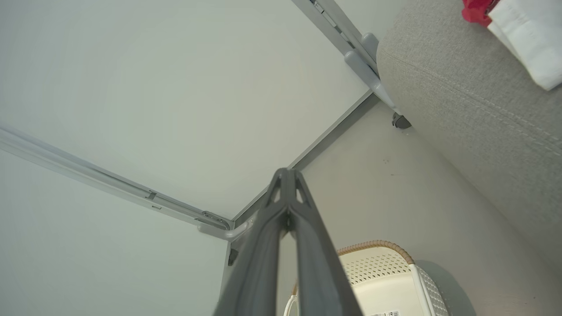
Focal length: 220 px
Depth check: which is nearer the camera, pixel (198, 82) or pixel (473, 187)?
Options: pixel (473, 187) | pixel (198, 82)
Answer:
pixel (473, 187)
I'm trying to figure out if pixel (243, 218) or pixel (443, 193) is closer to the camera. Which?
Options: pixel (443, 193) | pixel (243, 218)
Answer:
pixel (443, 193)
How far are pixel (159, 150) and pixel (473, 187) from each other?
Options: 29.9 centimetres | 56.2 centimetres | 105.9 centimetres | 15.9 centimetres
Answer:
105.9 centimetres
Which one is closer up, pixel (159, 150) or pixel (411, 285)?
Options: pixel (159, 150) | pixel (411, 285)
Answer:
pixel (411, 285)
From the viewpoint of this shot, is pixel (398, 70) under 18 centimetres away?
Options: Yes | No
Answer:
No
